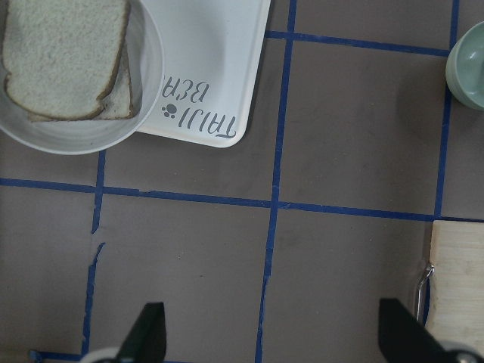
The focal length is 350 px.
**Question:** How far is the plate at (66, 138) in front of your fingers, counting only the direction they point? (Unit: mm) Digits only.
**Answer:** 247

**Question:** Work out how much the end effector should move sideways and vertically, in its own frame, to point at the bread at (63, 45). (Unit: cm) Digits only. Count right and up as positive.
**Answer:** -20.0, 17.5

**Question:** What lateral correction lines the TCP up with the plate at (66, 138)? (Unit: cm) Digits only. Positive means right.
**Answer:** -21.3

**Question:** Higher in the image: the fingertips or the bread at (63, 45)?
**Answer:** the bread at (63, 45)

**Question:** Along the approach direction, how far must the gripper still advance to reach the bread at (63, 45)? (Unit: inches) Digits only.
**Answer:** 8.8

